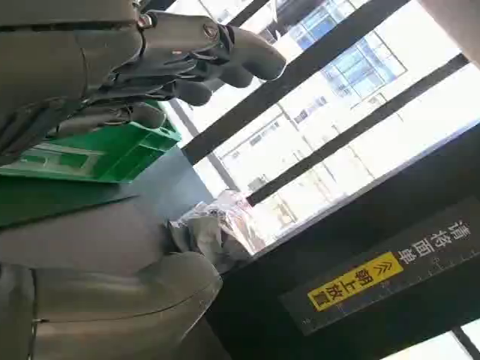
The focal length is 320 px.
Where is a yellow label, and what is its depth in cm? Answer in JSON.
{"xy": [382, 268], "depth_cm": 35.3}
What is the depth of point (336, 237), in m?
0.369
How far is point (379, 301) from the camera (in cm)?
35.6
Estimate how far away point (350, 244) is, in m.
0.363
